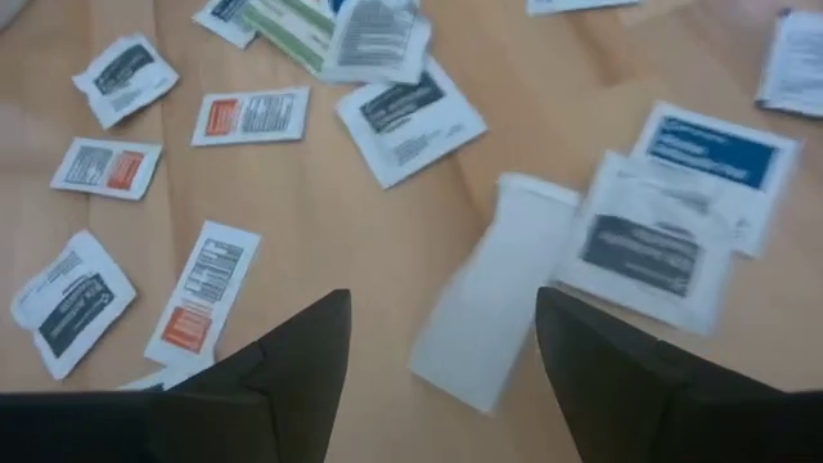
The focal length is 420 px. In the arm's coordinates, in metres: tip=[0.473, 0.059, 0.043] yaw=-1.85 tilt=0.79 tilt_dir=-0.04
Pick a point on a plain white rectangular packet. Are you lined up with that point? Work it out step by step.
Plain white rectangular packet: at (493, 295)
Going straight down, the gripper lands at: (467, 333)
Error right in the picture ≈ 0.011 m
Error up in the picture ≈ 0.013 m
Picture right, in the arm's axes = (cos(yaw), sin(yaw)) = (cos(-1.85), sin(-1.85)) = (-0.276, -0.961)
Picture up, in the arm's axes = (-sin(yaw), cos(yaw)) = (0.961, -0.276)
Move = error right · picture right + error up · picture up = 0.011 · (-0.276, -0.961) + 0.013 · (0.961, -0.276) = (0.009, -0.014) m
Goal = tip + move = (0.473, 0.059) + (0.009, -0.014) = (0.482, 0.045) m
Distance to move = √(0.009² + (-0.014)²) = 0.017 m
Lined up (within 0.02 m)? 0.017 < 0.02, so yes
